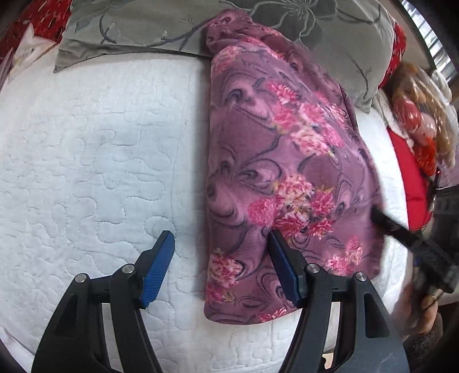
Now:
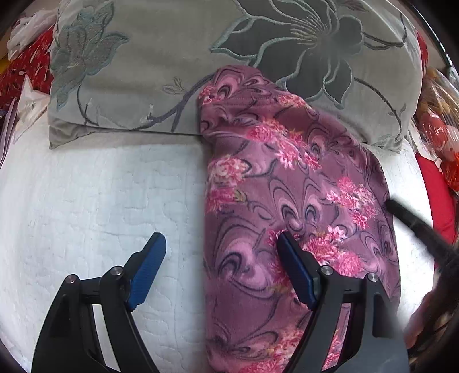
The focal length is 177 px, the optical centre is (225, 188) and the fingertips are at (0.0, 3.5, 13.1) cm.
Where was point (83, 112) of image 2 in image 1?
[103, 32]
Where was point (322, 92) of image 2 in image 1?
[297, 41]
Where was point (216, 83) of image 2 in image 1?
[220, 17]
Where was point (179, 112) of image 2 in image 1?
[187, 38]
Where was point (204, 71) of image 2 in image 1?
[212, 12]
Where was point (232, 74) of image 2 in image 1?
[232, 13]
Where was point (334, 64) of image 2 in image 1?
[309, 24]
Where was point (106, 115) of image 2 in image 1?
[126, 34]
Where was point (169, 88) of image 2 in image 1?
[182, 22]
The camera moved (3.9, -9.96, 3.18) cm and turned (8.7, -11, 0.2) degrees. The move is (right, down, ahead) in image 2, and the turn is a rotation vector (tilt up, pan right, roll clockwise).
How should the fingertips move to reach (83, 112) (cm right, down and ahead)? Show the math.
Same point in image 1: (103, 32)
Lens distortion: too large to triangulate
Estimated depth ≈ 17.5 cm
Right of the camera ≈ -20.7 cm
Down from the camera ≈ -11.0 cm
Offset = (right, down, depth) − fingertips = (-20.7, -11.0, 17.5) − (0.0, 3.5, 13.1) = (-20.7, -14.5, 4.4) cm
Between the fingers? no
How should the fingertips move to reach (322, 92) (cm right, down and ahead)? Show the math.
Same point in image 1: (297, 41)
Lens distortion: too large to triangulate
Estimated depth ≈ 19.8 cm
Right of the camera ≈ 13.8 cm
Down from the camera ≈ -13.7 cm
Offset = (right, down, depth) − fingertips = (13.8, -13.7, 19.8) − (0.0, 3.5, 13.1) = (13.8, -17.2, 6.7) cm
Between the fingers? no
